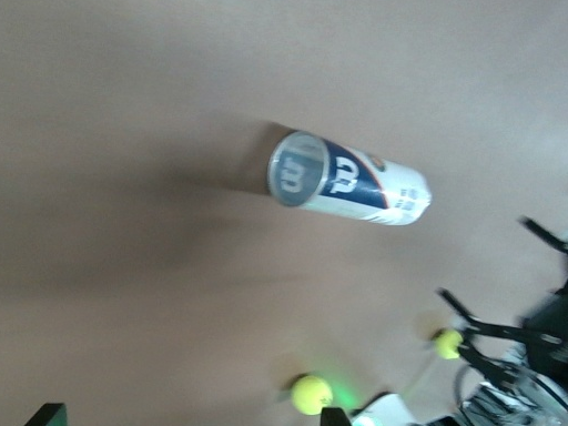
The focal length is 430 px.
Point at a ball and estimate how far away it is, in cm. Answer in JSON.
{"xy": [312, 395], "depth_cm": 74.0}
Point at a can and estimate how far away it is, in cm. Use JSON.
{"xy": [317, 174], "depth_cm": 41.3}
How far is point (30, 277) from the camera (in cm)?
38.3
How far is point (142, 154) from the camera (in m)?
0.372
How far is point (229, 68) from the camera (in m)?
0.368
